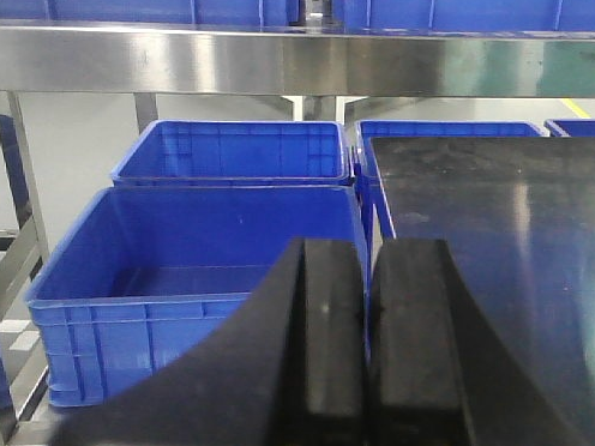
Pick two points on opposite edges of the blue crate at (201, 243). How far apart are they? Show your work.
Physical size ≈ 43.9 cm
Opposite edges: (40, 329), (308, 187)
Size in the image = √((308 − 40)² + (329 − 187)²) = 303 px
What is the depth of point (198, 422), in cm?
6.1
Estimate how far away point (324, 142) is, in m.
1.214
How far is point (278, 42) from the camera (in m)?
0.550
